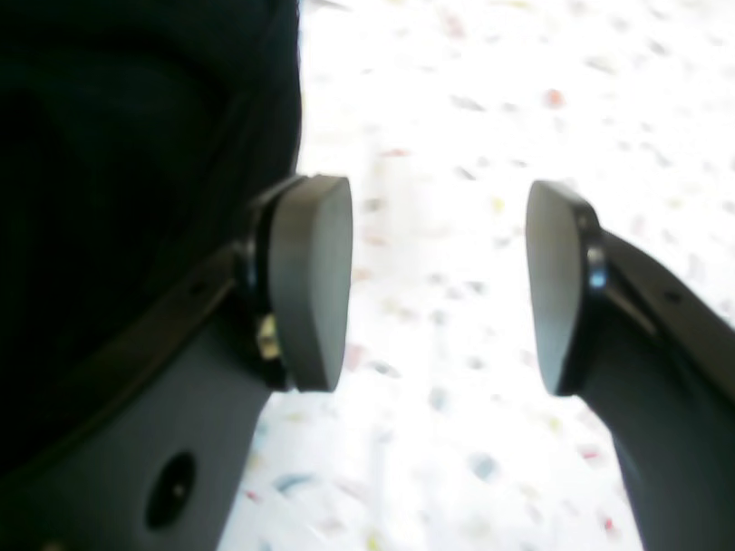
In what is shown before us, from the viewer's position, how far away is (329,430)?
0.768ft

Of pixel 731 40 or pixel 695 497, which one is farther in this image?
pixel 731 40

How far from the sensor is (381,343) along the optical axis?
238 millimetres

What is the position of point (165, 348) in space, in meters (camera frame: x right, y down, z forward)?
(-0.028, 0.010, 0.074)

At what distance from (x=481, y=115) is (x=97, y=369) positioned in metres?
0.22

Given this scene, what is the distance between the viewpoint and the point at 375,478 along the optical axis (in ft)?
0.77

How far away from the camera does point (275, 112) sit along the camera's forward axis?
233 mm

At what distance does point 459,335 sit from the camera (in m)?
0.24

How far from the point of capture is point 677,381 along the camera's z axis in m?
0.06

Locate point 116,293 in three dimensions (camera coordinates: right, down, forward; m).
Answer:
(-0.107, 0.007, 0.231)

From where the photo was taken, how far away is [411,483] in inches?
9.26

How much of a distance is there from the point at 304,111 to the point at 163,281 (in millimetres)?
100

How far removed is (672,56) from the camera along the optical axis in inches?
10.04

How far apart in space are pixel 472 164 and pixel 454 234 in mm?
37

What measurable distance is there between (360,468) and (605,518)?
0.13 meters

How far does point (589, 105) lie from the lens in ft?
0.82

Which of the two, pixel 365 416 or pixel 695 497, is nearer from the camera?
pixel 695 497

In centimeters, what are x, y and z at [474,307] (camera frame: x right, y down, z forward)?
(5.3, 1.6, 24.2)

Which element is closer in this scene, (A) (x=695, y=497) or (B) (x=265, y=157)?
(A) (x=695, y=497)

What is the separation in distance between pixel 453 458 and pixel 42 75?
0.25m

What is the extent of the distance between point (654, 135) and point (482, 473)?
0.20m
